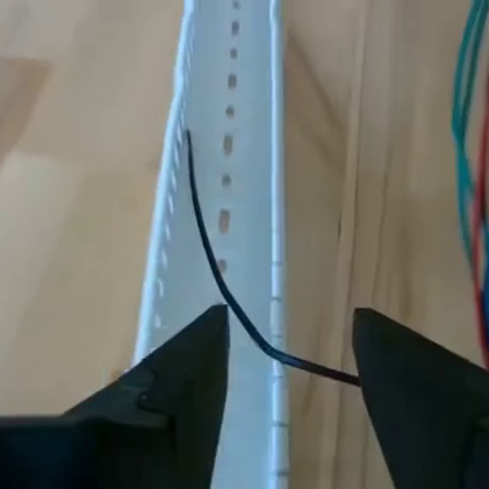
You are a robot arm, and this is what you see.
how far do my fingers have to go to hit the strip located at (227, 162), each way 2.5 cm left, then 1.7 cm up, then 15.0 cm forward
